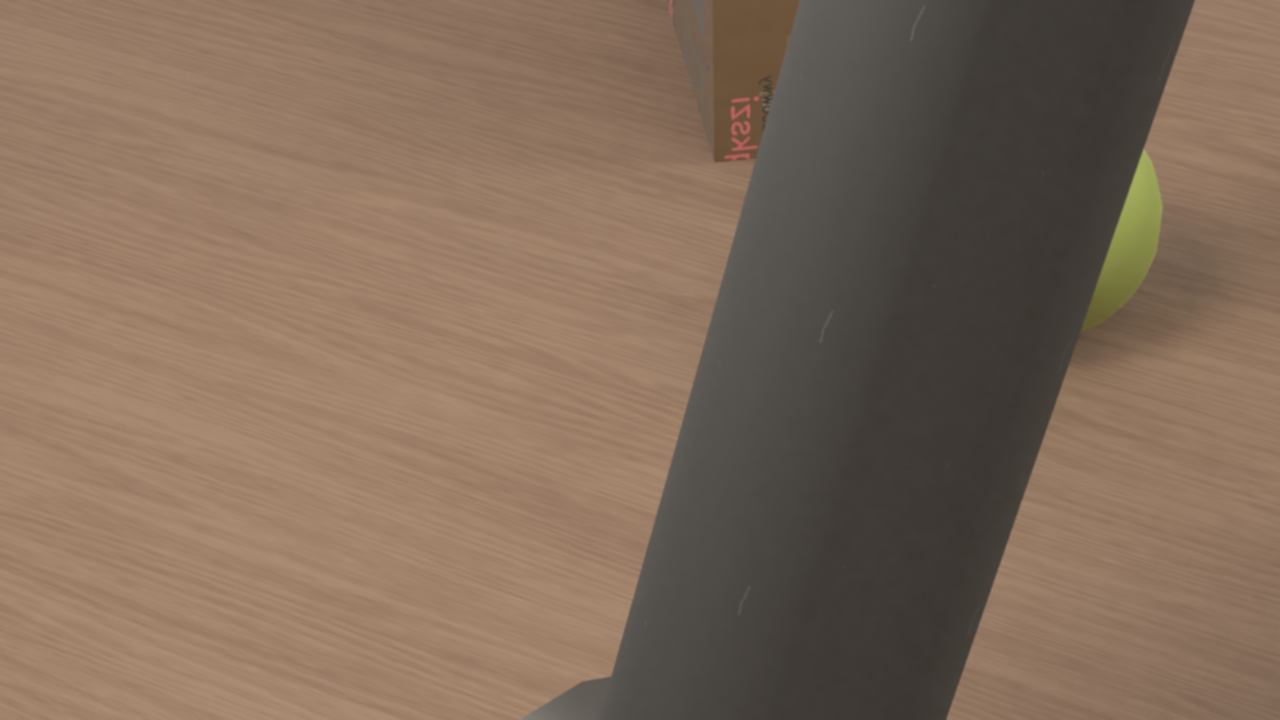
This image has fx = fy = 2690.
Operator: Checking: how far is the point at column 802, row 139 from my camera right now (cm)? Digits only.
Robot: 41.8
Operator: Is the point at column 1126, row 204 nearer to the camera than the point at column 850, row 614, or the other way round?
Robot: point at column 850, row 614
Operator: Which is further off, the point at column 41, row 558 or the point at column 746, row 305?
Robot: point at column 41, row 558
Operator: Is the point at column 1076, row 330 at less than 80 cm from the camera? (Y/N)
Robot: Y
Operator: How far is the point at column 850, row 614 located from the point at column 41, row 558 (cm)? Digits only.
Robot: 42.1
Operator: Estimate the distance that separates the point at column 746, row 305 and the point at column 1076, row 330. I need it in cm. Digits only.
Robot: 5.3
